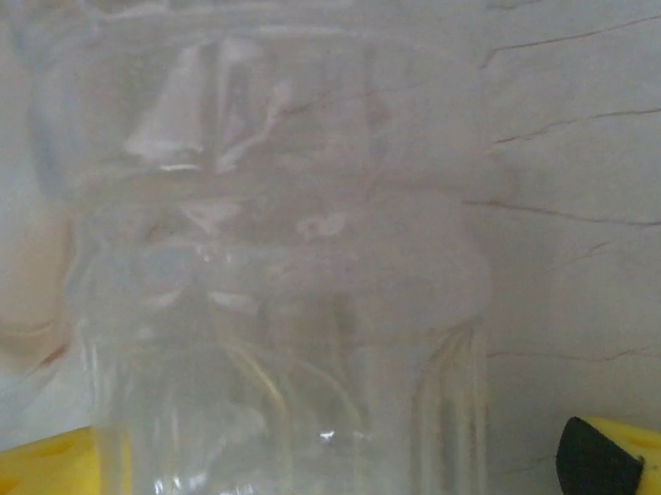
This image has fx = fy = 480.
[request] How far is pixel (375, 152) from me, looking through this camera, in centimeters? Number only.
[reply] 10.0
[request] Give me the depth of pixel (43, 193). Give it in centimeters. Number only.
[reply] 12.5
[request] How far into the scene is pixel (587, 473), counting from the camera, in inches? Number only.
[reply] 3.2
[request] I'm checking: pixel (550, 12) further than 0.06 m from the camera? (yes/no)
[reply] yes
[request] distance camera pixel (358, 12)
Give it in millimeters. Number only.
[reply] 100
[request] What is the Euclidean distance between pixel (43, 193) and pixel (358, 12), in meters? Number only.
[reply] 0.091
